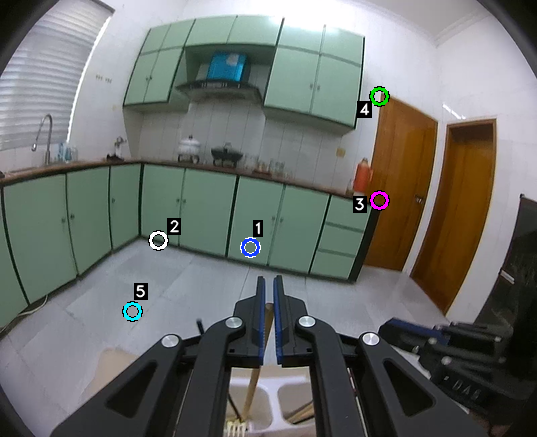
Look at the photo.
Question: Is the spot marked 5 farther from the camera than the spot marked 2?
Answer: no

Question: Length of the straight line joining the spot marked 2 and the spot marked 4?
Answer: 2.75 meters

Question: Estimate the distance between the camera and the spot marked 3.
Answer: 2.00 meters

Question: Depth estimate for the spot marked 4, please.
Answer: 1.65 meters

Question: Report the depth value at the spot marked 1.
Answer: 1.69 meters

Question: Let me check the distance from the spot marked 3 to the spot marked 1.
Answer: 1.47 meters

